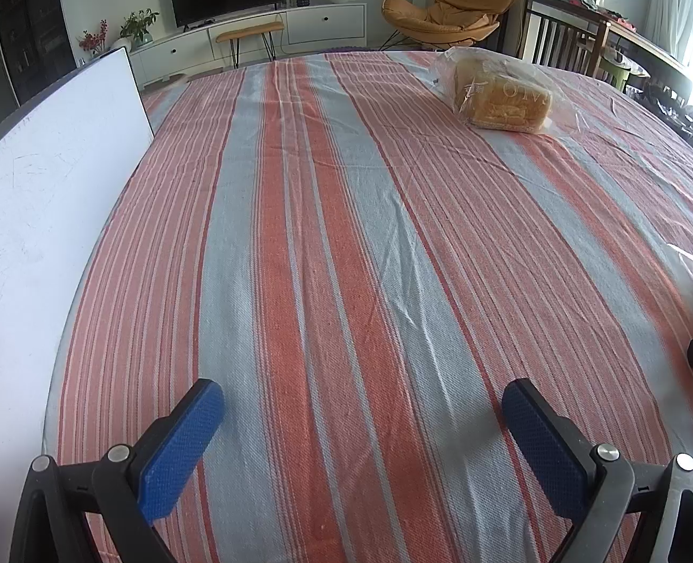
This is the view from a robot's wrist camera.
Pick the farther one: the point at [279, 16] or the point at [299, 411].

The point at [279, 16]

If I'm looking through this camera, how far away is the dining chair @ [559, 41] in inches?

49.6 inches

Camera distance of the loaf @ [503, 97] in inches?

8.0 inches

